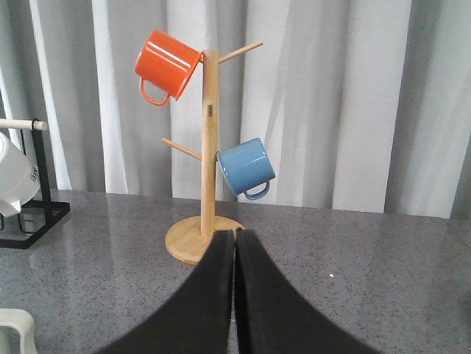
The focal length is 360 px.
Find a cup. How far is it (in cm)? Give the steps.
Position in the image: (165, 63)
Edge pixels: (137, 56), (186, 83)
Size in the image = sqrt((186 - 137)**2 + (83 - 56)**2) = 56 px
Physical size ~ 7.0 cm
Depth = focal length * physical size / size in the image = 360 * 7.0 / 56 = 45.0 cm
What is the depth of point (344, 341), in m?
0.060
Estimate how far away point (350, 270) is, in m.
0.511
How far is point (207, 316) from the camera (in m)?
0.068
